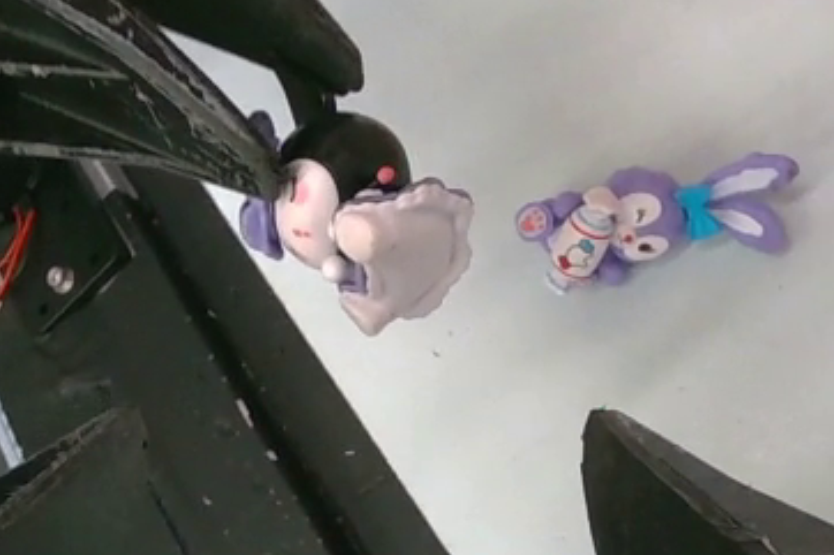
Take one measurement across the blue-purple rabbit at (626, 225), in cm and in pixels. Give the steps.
Physical span: about 8.4 cm
Edges: (536, 244), (764, 197)
Apparent span = sqrt((764 - 536)^2 + (244 - 197)^2) = 233 px
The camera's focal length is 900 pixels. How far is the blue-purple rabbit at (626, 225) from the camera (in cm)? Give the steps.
Distance from the camera = focal length * physical span / apparent span = 900 * 8.4 / 233 = 32.4 cm
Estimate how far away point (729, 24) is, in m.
0.353
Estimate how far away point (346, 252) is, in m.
0.179
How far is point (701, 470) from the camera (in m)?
0.110
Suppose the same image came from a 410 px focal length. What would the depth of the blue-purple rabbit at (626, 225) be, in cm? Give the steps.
Distance from the camera = focal length * physical span / apparent span = 410 * 8.4 / 233 = 14.8 cm
